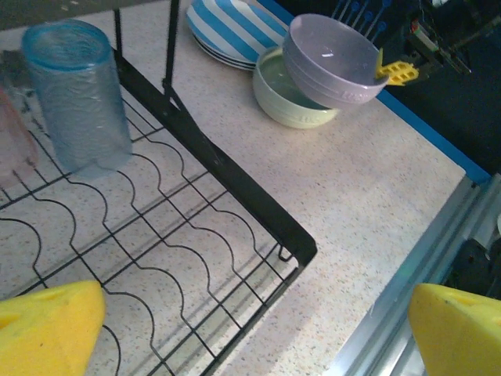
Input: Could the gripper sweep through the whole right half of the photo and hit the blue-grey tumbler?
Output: no
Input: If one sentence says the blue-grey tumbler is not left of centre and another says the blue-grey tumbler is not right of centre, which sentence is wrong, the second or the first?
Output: the first
